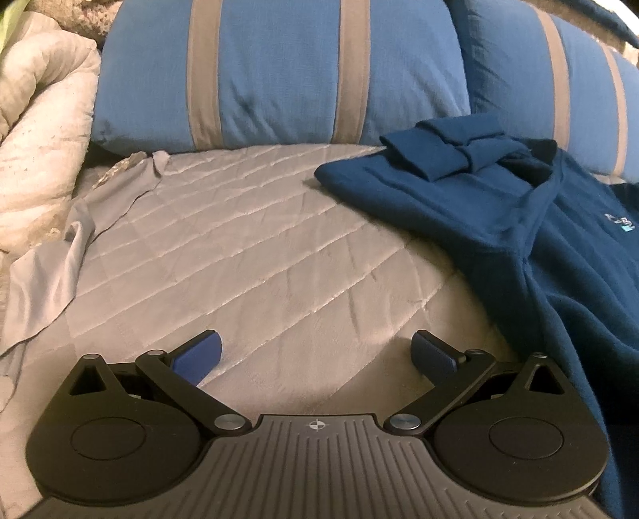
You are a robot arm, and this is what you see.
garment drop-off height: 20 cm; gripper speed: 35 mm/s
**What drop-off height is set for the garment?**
The garment drop-off height is 20 cm.

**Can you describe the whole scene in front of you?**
You are facing a bed with a light quilted cover, and two blue pillows or cushions with tan stripes lie across the back. A dark blue garment with a small logo is spread on the right, while cream bedding is bunched up on the left. Your black gripper, with a blue pad on each finger, fills the bottom of the view.

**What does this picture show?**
A black gripper is held over a bed with a pale quilted cover, blue striped pillows or cushions, and a dark blue garment lying on the right.

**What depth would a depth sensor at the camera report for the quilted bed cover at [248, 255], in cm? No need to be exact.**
21 centimeters

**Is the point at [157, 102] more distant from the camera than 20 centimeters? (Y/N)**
Y

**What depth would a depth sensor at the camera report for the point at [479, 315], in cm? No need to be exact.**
16 centimeters

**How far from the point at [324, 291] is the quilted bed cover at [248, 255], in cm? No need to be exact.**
7 centimeters

